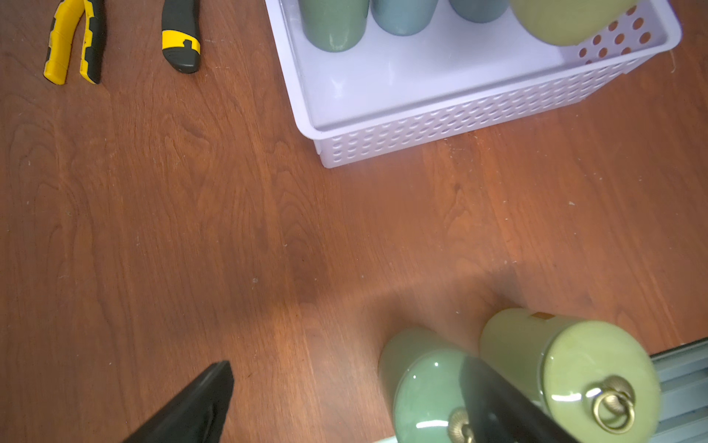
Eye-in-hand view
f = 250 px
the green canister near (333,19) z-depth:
258 mm
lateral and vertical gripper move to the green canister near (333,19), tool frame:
left: 17 mm, up: 151 mm
